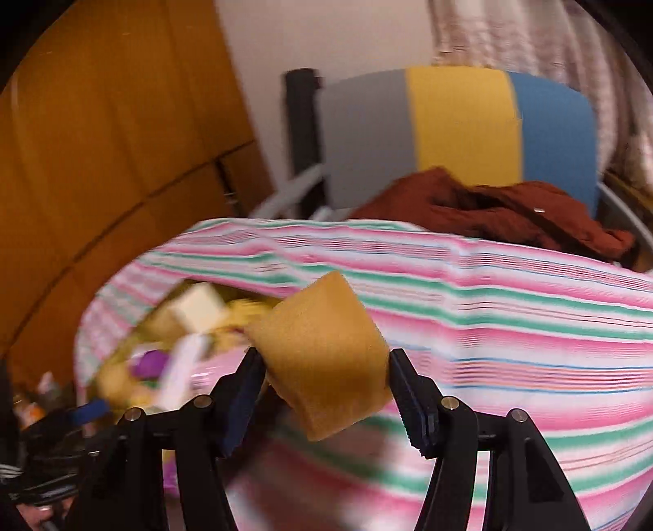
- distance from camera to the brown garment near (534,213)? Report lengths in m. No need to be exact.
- The brown garment near (534,213) sits about 0.34 m away.
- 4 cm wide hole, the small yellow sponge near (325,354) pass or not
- Nope
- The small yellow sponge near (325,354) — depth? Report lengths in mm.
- About 104 mm.
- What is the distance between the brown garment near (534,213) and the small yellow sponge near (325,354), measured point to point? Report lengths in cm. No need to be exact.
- approx 50 cm
